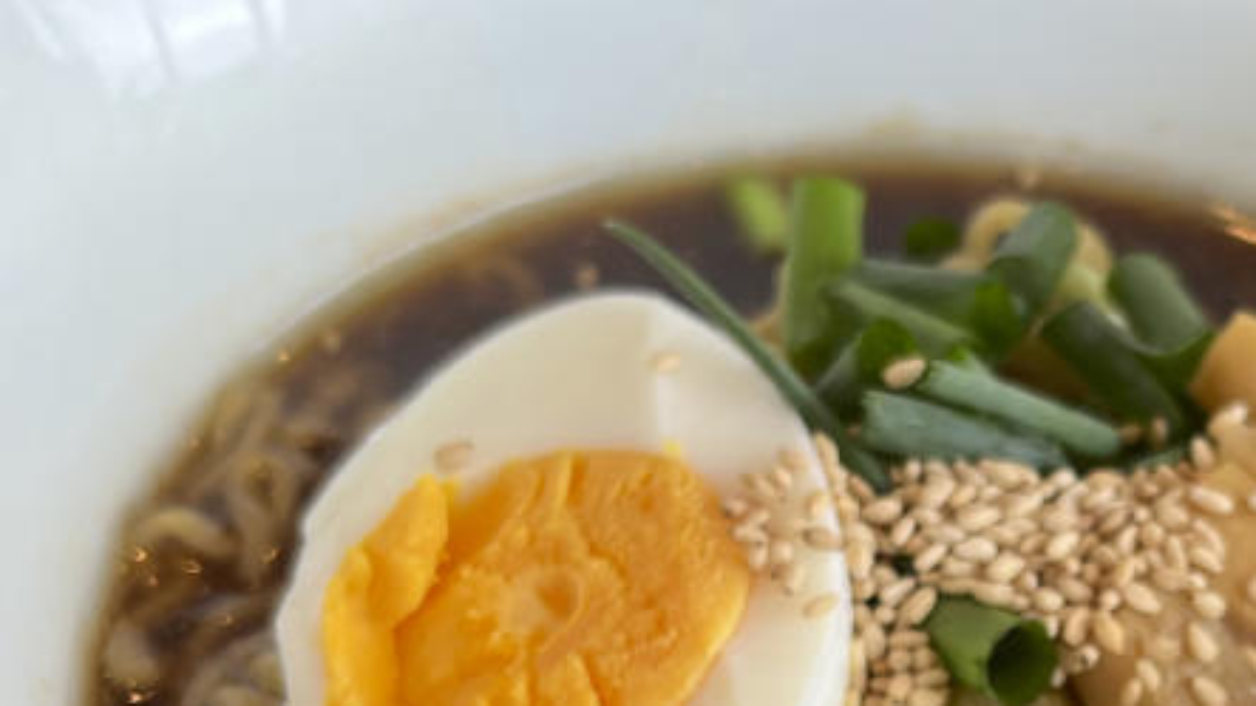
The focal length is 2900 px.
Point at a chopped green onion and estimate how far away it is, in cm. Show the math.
Position in the image: (749, 347)
Edge pixels: (610, 219), (888, 486)
Size in the image = sqrt((888 - 610)**2 + (486 - 219)**2) = 385 px
Real size ~ 3.2 cm
Distance = focal length * real size / size in the image = 2900 * 3.2 / 385 = 24.1 cm
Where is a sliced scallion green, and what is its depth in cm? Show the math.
Position in the image: (1019, 406)
Edge pixels: (922, 372), (1121, 449)
Size in the image = sqrt((1121 - 922)**2 + (449 - 372)**2) = 213 px
Real size ~ 1.8 cm
Distance = focal length * real size / size in the image = 2900 * 1.8 / 213 = 24.5 cm
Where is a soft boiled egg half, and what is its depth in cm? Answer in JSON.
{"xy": [559, 645], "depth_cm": 22.0}
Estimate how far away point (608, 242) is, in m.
0.282
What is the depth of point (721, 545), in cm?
22.7
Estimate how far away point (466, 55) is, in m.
0.267
